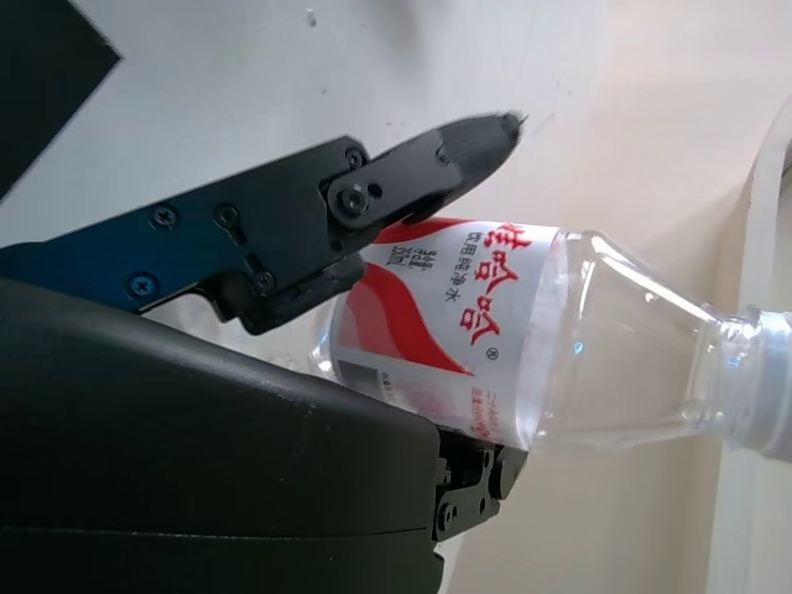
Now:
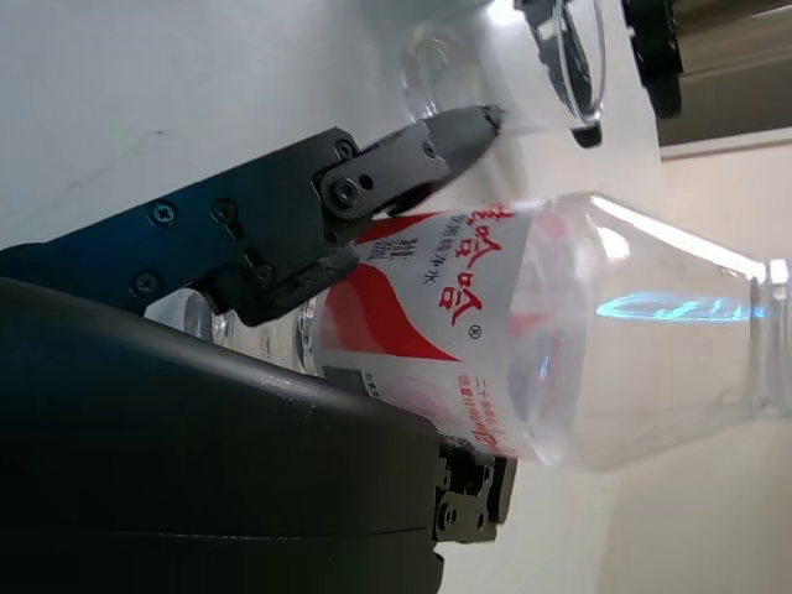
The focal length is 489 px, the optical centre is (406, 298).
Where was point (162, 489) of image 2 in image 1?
on the gripper
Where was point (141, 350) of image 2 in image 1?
on the gripper
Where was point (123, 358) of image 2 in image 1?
on the gripper
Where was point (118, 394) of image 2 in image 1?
on the gripper
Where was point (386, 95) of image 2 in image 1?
out of view
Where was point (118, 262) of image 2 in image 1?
on the gripper
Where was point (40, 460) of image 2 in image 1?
on the gripper
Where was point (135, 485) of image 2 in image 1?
on the gripper
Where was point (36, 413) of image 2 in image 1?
on the gripper
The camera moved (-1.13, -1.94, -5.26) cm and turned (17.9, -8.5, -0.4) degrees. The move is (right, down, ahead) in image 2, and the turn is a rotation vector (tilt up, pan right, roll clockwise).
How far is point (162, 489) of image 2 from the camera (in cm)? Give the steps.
Match in image 1: it moves with the camera, so can't triangulate
Depth: about 5.4 cm
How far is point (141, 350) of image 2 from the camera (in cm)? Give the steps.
Match in image 1: it moves with the camera, so can't triangulate
Depth: about 5.4 cm
